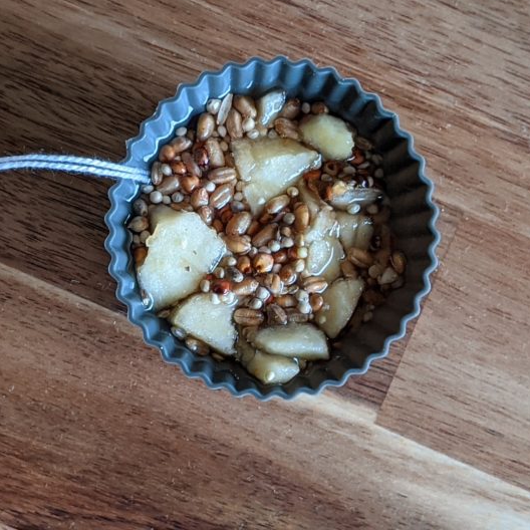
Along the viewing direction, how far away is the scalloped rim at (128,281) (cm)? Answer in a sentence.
The estimated depth of the scalloped rim at (128,281) from the camera is 23.3 cm.
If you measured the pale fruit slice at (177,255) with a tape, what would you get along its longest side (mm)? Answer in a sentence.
In real life, the pale fruit slice at (177,255) is about 22 mm long.
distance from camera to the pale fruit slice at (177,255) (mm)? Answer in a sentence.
The camera sees the pale fruit slice at (177,255) at a depth of 234 mm.
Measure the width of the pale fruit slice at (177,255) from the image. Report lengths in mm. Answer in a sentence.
The width of the pale fruit slice at (177,255) is 15 mm.
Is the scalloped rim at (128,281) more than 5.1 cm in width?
yes
